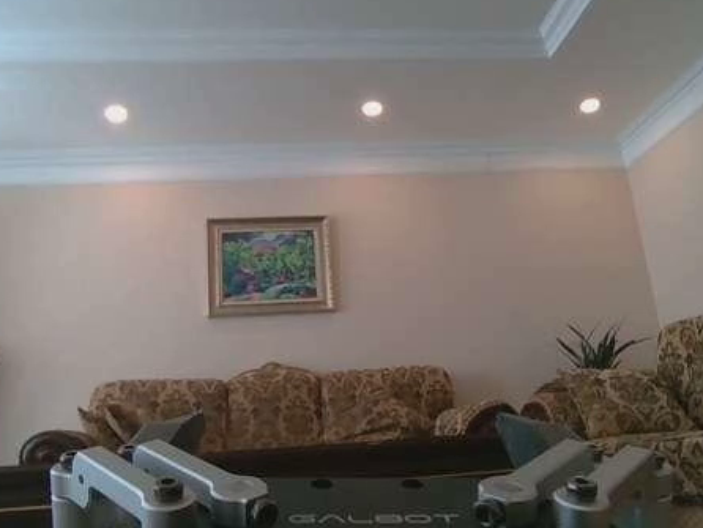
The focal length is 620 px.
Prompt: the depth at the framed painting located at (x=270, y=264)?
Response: 372.0 centimetres

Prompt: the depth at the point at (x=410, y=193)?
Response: 400.9 centimetres

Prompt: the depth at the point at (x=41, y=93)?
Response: 318.8 centimetres

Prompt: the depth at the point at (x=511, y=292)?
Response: 388.0 centimetres

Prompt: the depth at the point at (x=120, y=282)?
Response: 357.4 centimetres

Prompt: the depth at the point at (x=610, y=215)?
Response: 414.5 centimetres

